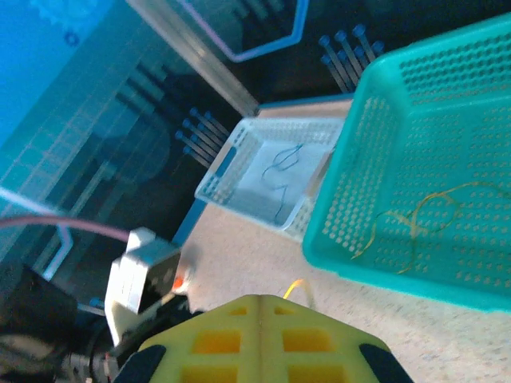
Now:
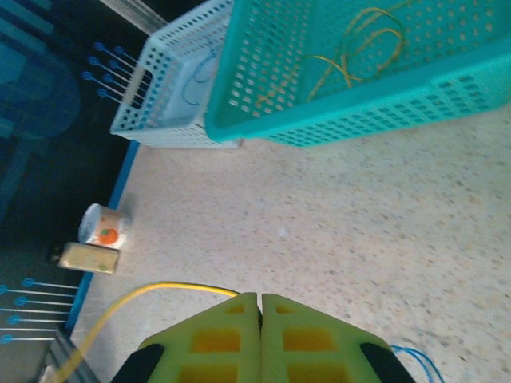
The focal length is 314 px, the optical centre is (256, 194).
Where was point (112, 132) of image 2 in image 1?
[195, 194]
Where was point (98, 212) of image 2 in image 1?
hidden
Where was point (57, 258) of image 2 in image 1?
hidden
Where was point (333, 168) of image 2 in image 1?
[392, 297]
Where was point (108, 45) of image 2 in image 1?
[201, 111]
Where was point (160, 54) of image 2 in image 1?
[246, 134]
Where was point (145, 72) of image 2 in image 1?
[231, 147]
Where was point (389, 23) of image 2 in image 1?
[455, 193]
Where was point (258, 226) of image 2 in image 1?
hidden
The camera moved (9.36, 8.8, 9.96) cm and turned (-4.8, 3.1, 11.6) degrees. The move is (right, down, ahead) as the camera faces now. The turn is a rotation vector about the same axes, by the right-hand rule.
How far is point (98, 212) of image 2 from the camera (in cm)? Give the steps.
Match in image 1: hidden, so can't triangulate
Depth by eye ≈ 54.6 cm
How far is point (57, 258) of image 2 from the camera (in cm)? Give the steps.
Match in image 1: hidden, so can't triangulate
Depth by eye ≈ 50.4 cm
